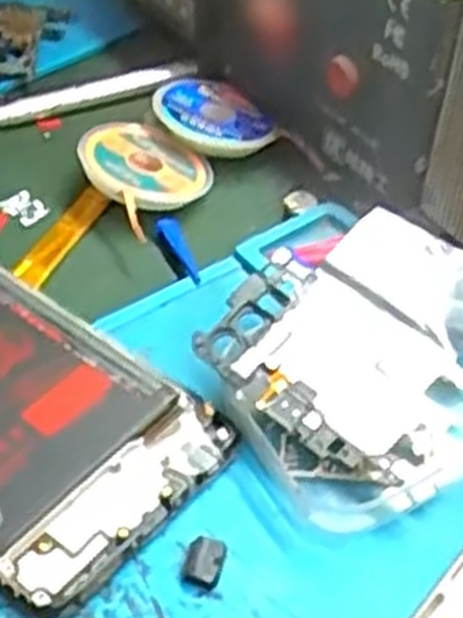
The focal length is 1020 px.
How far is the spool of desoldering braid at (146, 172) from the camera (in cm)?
33.9
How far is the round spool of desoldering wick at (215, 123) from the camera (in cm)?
35.6
